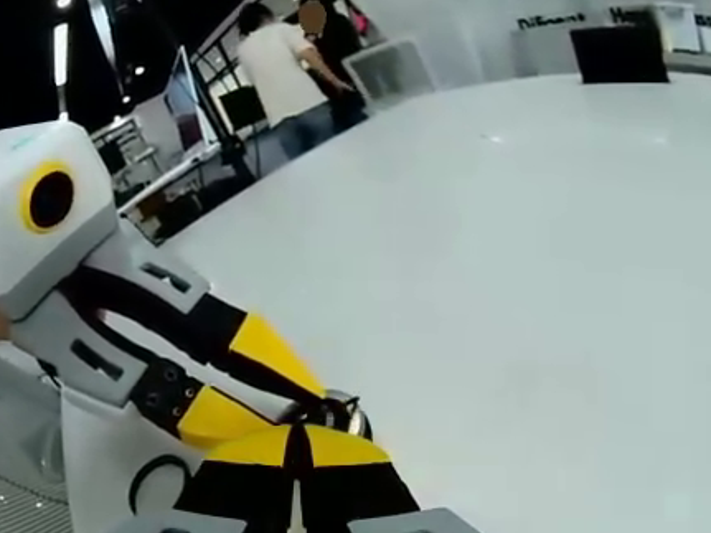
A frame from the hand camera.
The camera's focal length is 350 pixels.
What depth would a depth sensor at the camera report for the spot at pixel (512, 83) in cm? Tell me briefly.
The spot at pixel (512, 83) appears at a camera distance of 82.3 cm.
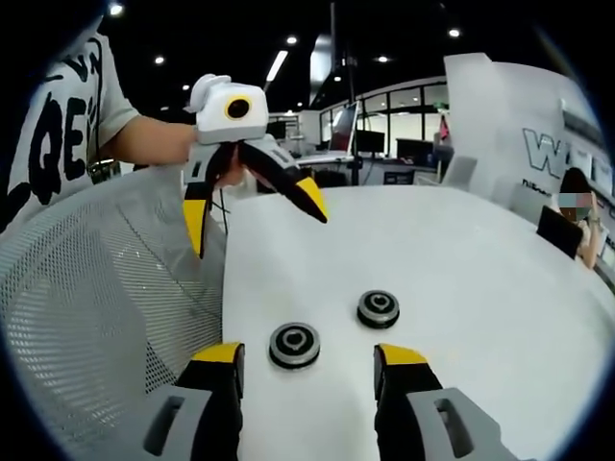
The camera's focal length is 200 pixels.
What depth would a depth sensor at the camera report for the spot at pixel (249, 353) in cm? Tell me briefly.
The spot at pixel (249, 353) appears at a camera distance of 15.6 cm.
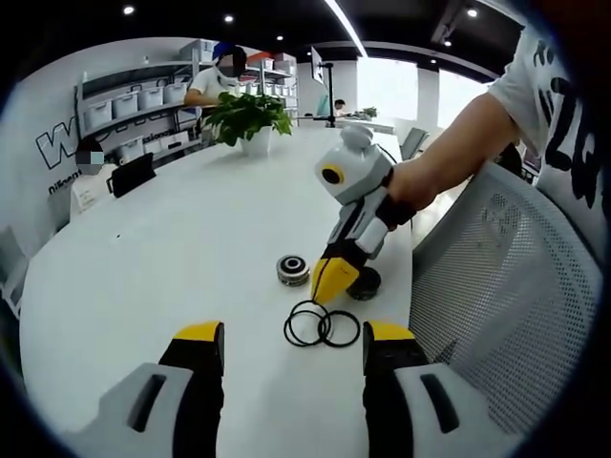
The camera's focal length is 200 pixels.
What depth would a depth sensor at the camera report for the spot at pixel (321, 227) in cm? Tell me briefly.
The spot at pixel (321, 227) appears at a camera distance of 35.1 cm.
